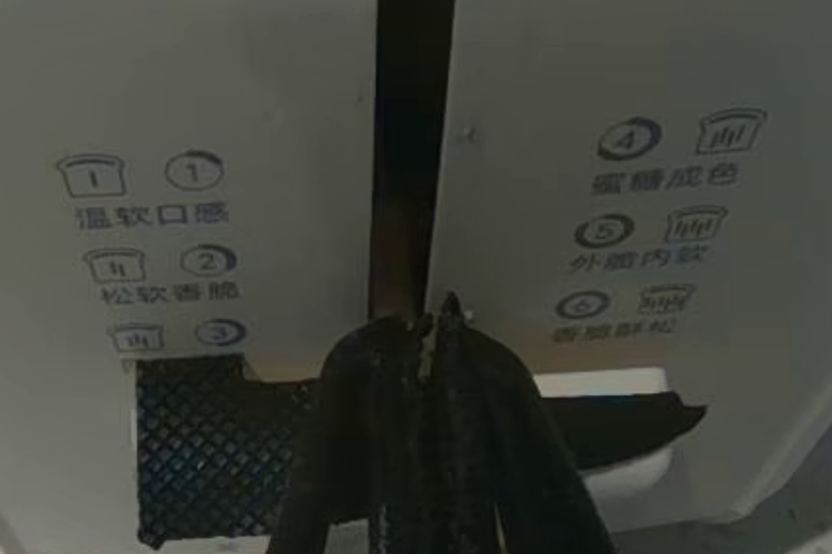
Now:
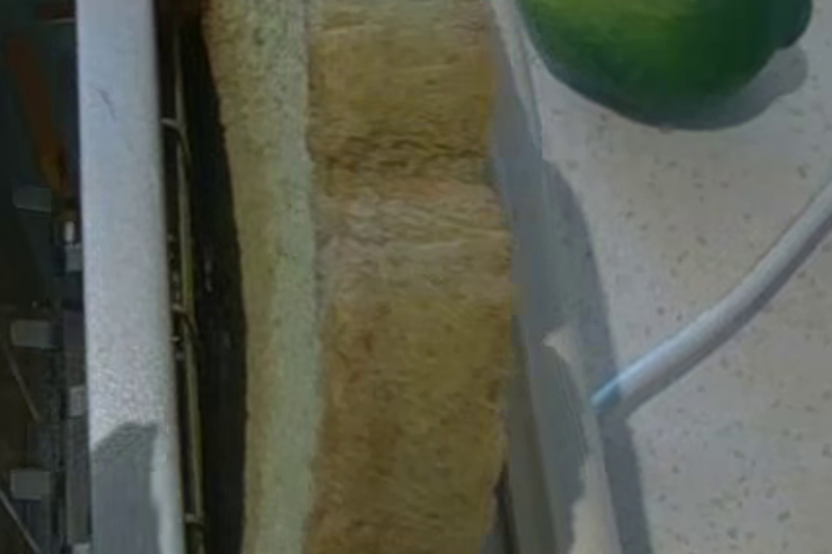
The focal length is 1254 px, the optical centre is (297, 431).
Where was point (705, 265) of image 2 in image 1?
out of view
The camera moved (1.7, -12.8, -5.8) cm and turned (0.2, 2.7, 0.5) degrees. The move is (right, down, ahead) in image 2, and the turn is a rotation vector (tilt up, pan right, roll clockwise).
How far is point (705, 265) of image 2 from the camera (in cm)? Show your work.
In image 1: out of view, so can't triangulate
Depth by eye: about 37.0 cm
